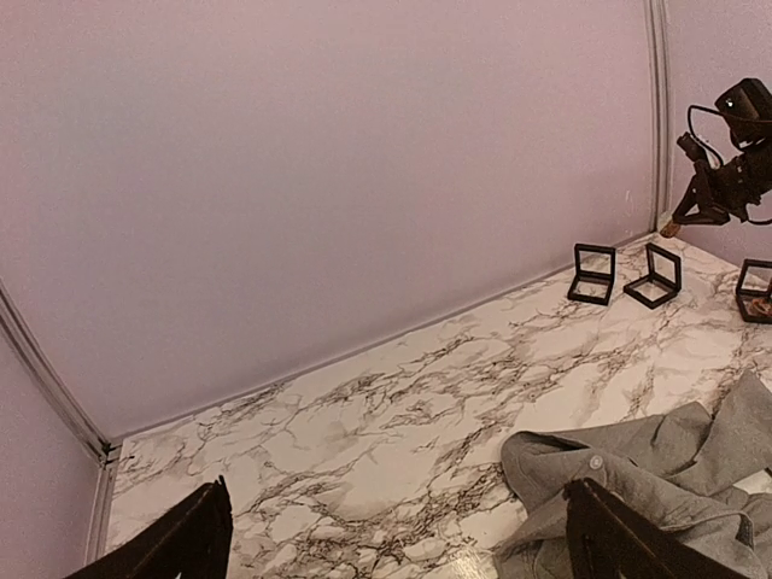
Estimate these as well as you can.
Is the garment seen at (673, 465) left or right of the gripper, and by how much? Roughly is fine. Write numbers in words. right: eleven inches
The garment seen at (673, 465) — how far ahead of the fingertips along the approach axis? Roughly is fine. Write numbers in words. six inches
